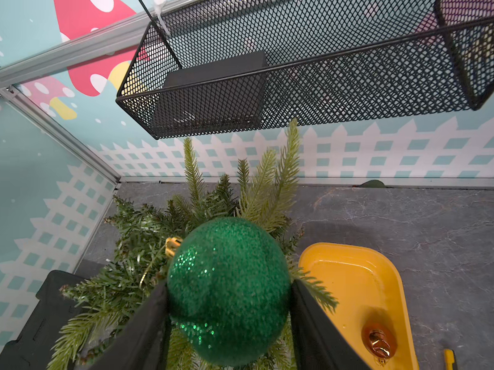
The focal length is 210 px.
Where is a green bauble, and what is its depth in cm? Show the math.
Position in the image: (229, 280)
Edge pixels: (170, 298), (290, 285)
Size in pixels = √((290 − 170)² + (298 − 285)²) = 121 px
Physical size ≈ 4.8 cm
Distance from the camera = focal length × physical size / size in pixels = 210 × 4.8 / 121 = 8.3 cm
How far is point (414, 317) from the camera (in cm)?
36.5
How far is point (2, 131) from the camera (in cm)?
55.0
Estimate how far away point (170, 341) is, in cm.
7.5
